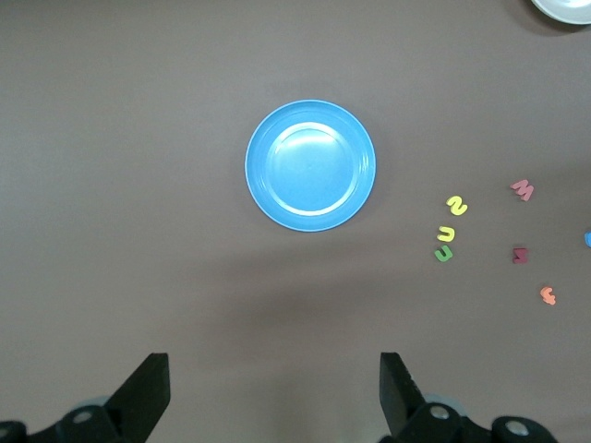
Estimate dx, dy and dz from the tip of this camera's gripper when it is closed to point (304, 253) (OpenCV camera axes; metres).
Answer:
(0.020, -0.017, 0.423)

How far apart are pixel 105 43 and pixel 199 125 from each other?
183 mm

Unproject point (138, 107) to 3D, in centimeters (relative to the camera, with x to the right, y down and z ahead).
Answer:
(-24.7, -18.2, 54.9)

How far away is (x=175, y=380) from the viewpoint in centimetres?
62.0

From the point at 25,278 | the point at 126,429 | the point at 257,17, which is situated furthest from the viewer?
the point at 25,278

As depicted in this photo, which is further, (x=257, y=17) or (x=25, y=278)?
(x=25, y=278)

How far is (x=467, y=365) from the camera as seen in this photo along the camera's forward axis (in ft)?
2.037

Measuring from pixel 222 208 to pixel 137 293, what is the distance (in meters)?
0.206

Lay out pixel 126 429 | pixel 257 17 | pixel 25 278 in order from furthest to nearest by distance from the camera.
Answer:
pixel 25 278
pixel 257 17
pixel 126 429

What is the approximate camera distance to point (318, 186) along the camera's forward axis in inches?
22.18

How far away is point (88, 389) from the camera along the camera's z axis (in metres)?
0.622

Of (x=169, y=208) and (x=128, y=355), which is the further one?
(x=128, y=355)

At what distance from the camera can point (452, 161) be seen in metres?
0.566

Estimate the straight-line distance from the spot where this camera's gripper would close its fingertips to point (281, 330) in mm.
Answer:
459

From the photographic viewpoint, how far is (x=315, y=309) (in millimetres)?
603

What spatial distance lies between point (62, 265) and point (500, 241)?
725mm

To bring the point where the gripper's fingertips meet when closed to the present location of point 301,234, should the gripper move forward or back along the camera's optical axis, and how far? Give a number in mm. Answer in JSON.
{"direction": "forward", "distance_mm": 418}

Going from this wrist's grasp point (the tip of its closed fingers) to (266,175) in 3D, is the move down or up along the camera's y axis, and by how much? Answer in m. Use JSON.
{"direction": "up", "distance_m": 0.140}

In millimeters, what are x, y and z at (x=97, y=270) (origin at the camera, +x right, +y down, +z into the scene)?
(-333, 75, 589)

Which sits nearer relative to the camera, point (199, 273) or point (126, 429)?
point (126, 429)

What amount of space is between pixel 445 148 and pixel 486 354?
365 mm

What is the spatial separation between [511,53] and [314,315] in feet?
1.685

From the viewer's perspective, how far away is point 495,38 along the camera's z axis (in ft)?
1.764

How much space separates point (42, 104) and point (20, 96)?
1.29 inches

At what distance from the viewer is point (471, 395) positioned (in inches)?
24.79

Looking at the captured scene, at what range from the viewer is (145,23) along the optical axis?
0.530m

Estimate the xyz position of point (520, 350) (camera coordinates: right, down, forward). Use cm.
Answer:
(38.7, 21.7, 61.8)
